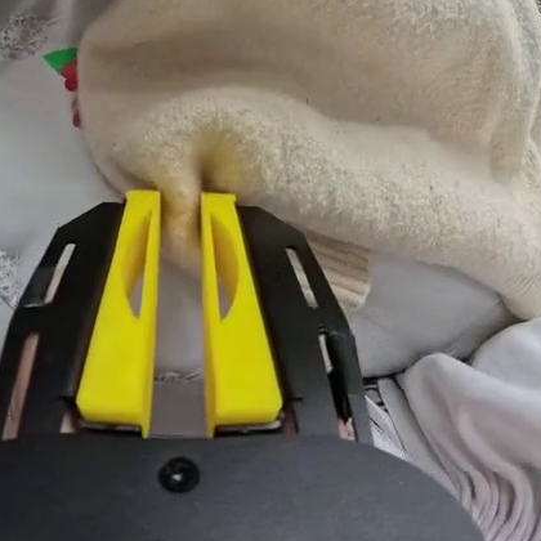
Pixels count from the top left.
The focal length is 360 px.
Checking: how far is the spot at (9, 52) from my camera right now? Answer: The spot at (9, 52) sits 0.153 metres from the camera.
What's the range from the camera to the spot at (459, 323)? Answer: The camera's distance to the spot at (459, 323) comes out to 0.264 metres.
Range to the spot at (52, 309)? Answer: Seen from the camera, the spot at (52, 309) lies at a depth of 0.073 metres.
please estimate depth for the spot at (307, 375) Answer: The camera is separated from the spot at (307, 375) by 0.077 metres.
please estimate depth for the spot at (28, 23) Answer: From the viewpoint of this photo, the spot at (28, 23) is 0.153 metres away.
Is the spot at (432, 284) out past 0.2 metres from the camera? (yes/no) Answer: yes
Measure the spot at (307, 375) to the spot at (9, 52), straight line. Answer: Between the spot at (307, 375) and the spot at (9, 52), the distance is 0.235 metres.
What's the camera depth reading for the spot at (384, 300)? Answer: The spot at (384, 300) sits 0.233 metres from the camera.
